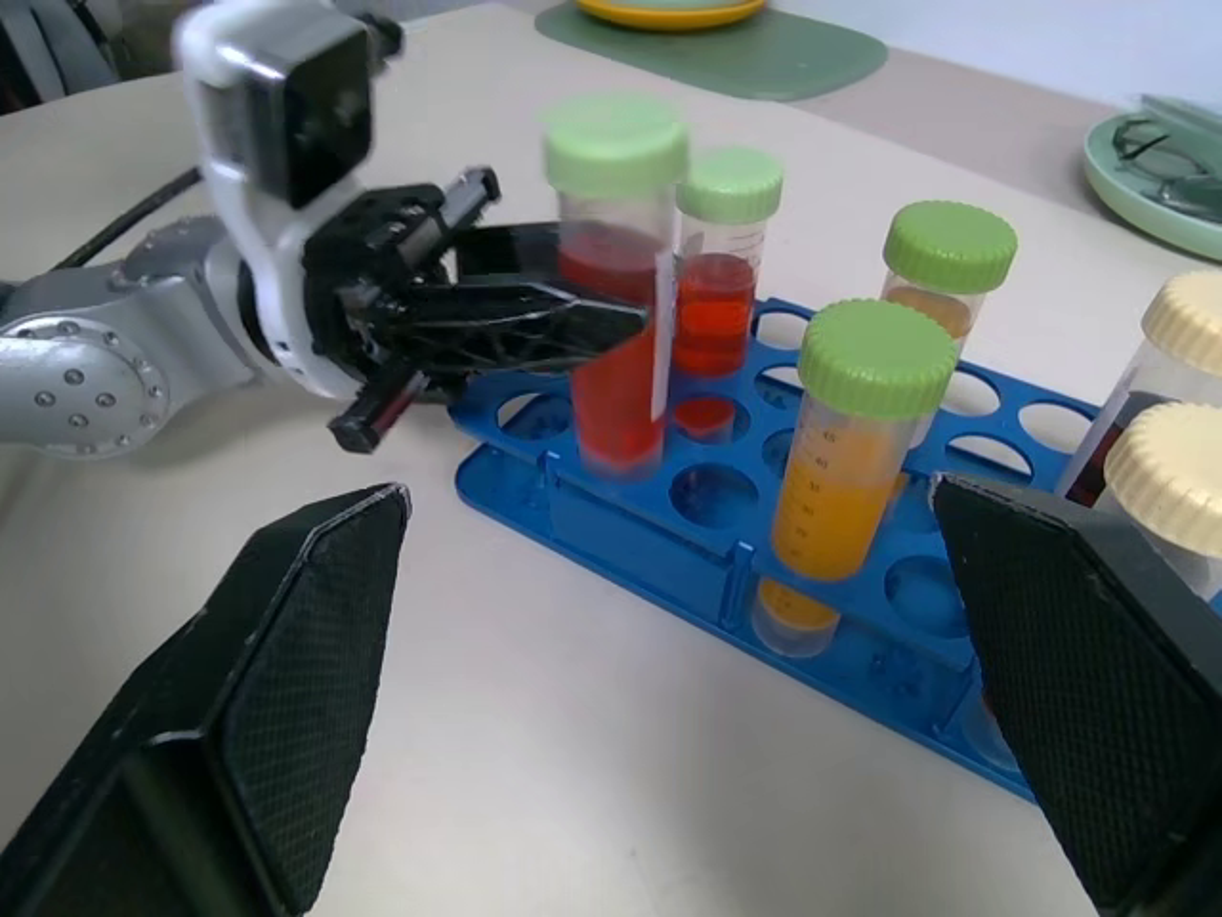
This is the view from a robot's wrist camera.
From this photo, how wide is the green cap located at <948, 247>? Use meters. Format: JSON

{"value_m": 0.035}

